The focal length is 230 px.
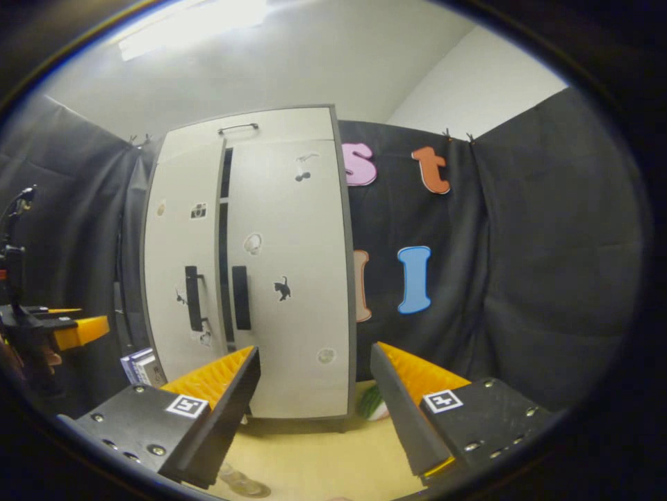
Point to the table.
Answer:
(318, 467)

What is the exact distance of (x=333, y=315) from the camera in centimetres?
44.5

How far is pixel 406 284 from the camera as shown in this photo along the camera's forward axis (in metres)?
0.874

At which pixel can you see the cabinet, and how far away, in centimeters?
(289, 390), 41.3 centimeters

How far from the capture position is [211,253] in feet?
1.271

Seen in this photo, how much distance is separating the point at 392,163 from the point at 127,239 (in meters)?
1.181

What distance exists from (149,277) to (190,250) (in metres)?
0.152

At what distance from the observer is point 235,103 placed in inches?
62.06

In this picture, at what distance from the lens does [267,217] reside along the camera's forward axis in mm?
451

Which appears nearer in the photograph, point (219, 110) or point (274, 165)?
point (274, 165)

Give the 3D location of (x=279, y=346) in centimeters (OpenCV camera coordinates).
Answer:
(-11.1, 23.1, 42.2)

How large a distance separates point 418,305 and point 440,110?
163.0 cm

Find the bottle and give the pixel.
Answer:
(237, 482)

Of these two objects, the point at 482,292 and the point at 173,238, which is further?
the point at 482,292

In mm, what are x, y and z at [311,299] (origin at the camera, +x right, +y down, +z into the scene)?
(-44, 114, 443)

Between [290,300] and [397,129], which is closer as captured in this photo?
[290,300]

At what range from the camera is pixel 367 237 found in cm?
85.7

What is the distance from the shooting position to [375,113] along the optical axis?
6.731ft

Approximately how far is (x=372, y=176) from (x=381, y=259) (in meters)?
0.391

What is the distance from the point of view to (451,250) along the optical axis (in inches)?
35.78
